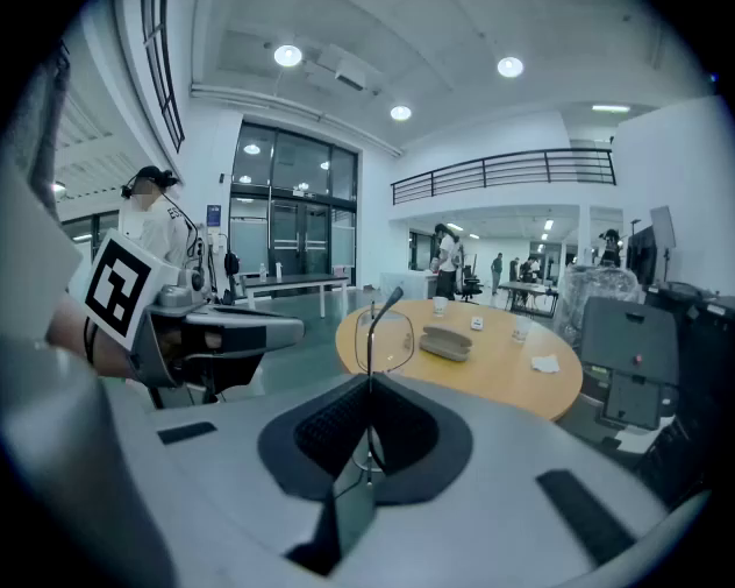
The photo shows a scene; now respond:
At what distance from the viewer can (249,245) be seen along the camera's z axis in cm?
366.6

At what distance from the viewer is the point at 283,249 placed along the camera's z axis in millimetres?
4144

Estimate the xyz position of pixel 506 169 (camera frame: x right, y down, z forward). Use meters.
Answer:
(2.960, -2.638, 2.634)

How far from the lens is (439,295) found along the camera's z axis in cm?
267.2

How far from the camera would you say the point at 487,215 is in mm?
3606

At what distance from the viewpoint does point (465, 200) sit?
3566mm

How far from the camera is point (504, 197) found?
285.5cm

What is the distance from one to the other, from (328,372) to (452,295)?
211.5cm

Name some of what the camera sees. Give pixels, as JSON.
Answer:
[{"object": "glasses", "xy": [389, 344]}]

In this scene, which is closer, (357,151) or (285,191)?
(285,191)

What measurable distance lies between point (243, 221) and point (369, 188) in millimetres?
3579

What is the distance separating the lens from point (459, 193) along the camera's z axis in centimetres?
363.3

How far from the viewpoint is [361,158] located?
4474 millimetres

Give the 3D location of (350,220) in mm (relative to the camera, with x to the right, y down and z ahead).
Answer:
(-516, -2228, 5068)

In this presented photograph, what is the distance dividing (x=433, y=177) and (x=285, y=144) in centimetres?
403.0

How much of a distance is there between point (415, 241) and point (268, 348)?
21.420 feet

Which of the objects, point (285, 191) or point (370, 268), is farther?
point (370, 268)

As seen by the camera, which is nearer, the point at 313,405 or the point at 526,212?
the point at 313,405
